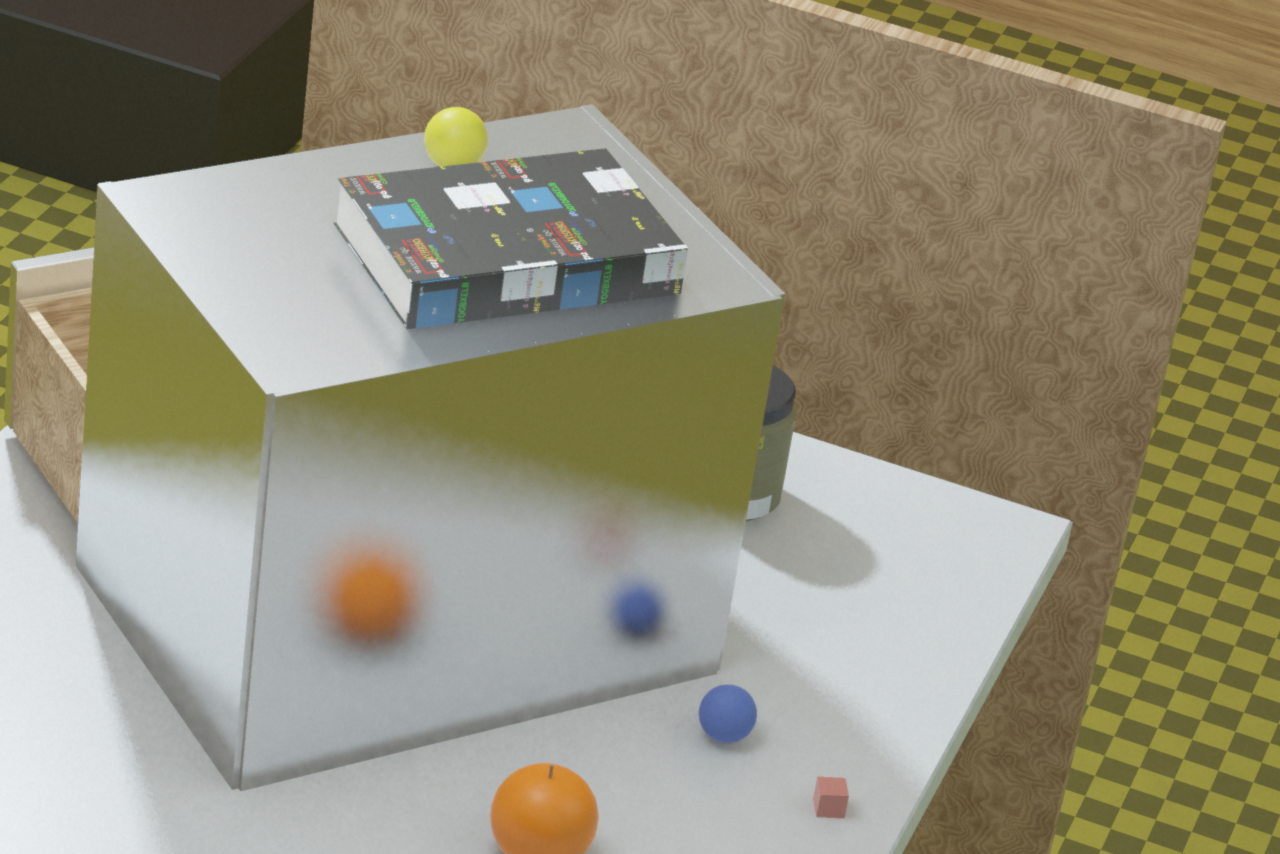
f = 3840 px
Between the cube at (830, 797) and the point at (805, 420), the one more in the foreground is the cube at (830, 797).
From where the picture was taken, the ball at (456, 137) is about 2.56 metres away.
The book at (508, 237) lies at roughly 2.45 metres from the camera.
